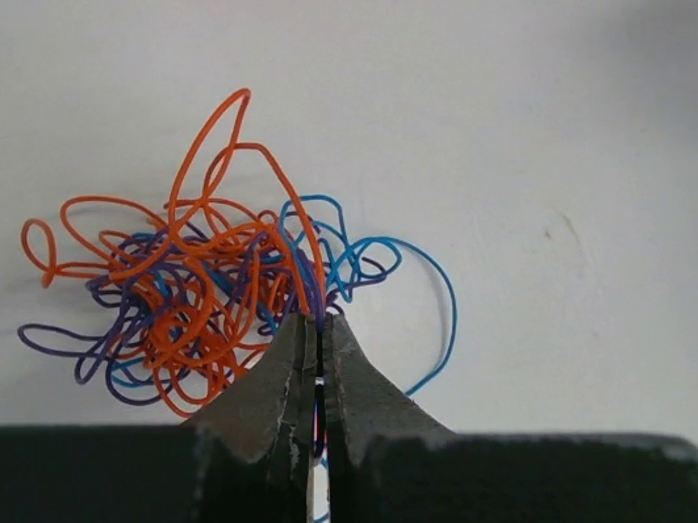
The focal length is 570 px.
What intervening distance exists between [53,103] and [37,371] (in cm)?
10.7

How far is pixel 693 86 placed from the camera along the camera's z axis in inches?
14.19

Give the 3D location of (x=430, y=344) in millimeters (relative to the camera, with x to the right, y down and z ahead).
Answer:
(38, 40, 273)

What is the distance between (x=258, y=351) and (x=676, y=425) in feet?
0.79

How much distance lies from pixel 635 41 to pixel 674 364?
193 millimetres

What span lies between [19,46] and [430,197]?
0.630 ft

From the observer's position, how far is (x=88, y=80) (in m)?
0.23

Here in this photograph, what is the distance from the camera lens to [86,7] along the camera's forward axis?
236 millimetres

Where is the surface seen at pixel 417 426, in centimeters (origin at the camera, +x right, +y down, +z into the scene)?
(0.9, 2.2, 7.8)

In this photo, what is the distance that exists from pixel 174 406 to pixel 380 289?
0.10 meters

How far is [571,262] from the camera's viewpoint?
309mm

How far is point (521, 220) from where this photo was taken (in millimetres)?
301

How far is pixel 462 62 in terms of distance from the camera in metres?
0.30

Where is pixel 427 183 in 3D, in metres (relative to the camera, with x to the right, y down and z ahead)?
(0.039, -0.039, 0.284)

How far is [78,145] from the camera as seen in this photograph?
0.748ft

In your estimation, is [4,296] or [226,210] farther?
[226,210]

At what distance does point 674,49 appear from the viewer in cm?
35.9

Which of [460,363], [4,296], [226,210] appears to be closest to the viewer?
[4,296]

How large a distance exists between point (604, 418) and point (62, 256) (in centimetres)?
27.3

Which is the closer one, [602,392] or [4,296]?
[4,296]

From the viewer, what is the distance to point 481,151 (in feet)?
0.98

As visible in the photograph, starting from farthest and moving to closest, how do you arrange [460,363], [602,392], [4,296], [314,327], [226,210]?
[602,392]
[460,363]
[226,210]
[4,296]
[314,327]

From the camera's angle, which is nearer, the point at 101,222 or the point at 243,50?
the point at 101,222
